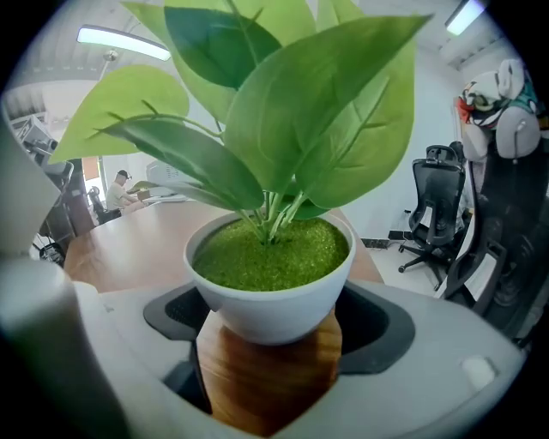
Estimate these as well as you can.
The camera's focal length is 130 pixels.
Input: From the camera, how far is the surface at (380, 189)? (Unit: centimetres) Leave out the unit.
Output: 105.4
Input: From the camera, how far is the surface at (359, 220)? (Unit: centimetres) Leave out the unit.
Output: 121.0
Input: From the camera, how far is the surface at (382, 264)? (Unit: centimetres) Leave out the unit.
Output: 106.5
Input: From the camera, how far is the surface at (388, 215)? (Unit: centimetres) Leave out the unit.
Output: 112.1
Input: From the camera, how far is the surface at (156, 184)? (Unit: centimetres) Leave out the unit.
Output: 68.8
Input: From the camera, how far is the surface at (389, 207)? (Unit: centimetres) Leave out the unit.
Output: 109.3
